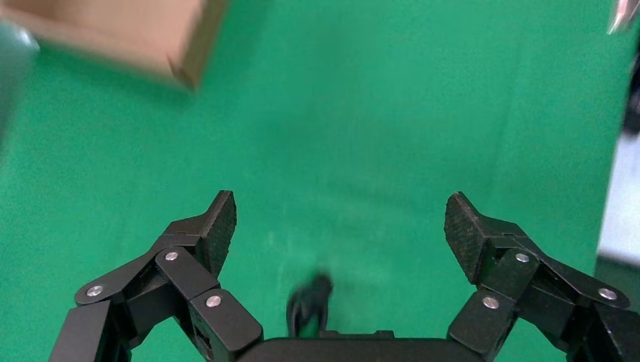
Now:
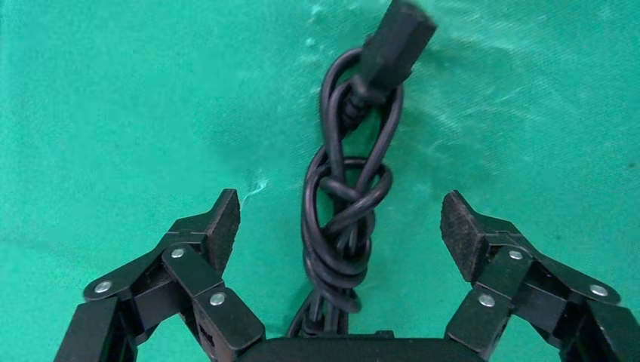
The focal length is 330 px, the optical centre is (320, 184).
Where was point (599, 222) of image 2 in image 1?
out of view
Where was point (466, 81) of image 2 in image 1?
[359, 305]
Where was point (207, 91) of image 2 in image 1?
hidden
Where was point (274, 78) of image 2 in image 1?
[259, 309]
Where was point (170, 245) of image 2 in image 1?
on the gripper
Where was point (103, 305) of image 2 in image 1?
on the gripper
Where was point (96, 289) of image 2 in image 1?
on the gripper
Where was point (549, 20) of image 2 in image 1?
[393, 275]
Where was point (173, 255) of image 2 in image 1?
on the gripper
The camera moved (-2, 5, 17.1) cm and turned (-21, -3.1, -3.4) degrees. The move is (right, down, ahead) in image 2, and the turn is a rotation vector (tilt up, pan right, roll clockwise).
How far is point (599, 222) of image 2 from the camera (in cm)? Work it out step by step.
Match in image 1: out of view, so can't triangulate
Depth: about 17.6 cm
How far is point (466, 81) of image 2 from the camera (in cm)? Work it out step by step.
Match in image 1: (359, 305)
Lens distortion: small
Corrected for the turn = (359, 305) rotated by (21, 3.1, 3.4) degrees = (371, 182)
Parallax in y = 182 - 81 = 101 px
Pixels from centre = 182 - 184 = -2 px
Depth = (focal length * move down - pixels from centre * move ahead) / parallax = (330 * 5 - (-2) * 17.1) / 101 = (1650 - (-34.2)) / 101 = 1684.2 / 101 = 16.7 cm
